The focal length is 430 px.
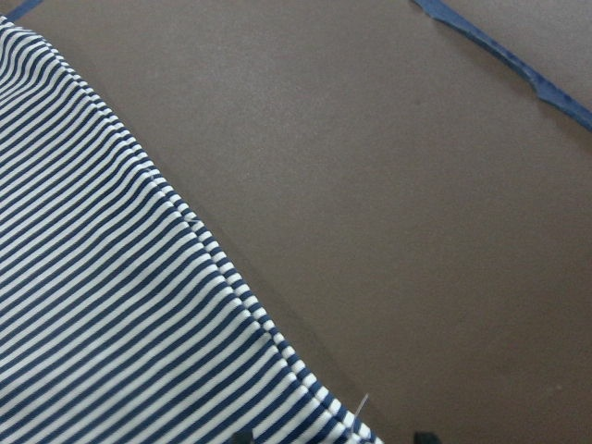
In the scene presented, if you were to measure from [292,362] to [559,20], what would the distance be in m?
0.199

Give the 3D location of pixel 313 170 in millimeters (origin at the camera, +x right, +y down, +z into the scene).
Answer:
(7, -23, 198)

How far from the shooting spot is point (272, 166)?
203 millimetres

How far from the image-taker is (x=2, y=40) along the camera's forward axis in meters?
0.245

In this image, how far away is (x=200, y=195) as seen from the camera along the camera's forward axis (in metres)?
0.204

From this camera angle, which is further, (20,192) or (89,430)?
(20,192)

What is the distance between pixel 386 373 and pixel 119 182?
149mm

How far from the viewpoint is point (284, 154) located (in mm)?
204

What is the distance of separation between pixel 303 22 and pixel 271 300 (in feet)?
0.485

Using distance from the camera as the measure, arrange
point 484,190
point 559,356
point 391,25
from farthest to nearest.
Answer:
1. point 391,25
2. point 484,190
3. point 559,356

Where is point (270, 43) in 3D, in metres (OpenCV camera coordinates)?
(-0.014, -0.094, 0.227)

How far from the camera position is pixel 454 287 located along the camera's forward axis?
0.559ft

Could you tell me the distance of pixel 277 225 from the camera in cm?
19.2

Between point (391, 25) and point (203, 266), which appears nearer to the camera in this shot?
point (203, 266)

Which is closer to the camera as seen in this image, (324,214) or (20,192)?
(324,214)

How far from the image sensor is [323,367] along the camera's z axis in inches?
6.64

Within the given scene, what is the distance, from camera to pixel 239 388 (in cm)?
16.7

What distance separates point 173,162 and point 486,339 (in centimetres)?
16.1

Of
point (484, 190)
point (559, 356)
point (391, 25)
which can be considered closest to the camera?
point (559, 356)

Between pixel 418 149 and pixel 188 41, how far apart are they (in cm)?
14.1

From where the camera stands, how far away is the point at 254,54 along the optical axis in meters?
0.227

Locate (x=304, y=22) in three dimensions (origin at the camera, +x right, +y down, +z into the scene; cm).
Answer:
(0.4, -10.6, 22.8)

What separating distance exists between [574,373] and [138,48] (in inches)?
10.24
